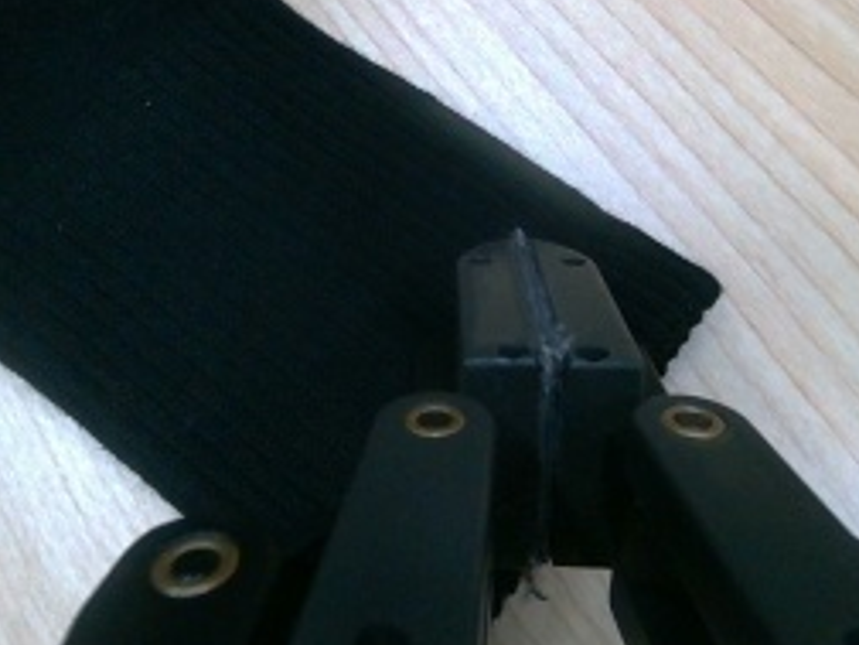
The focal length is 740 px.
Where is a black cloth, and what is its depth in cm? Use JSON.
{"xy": [56, 141], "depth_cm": 10.4}
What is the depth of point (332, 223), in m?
0.101
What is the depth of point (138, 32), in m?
0.114
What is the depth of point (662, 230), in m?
0.123
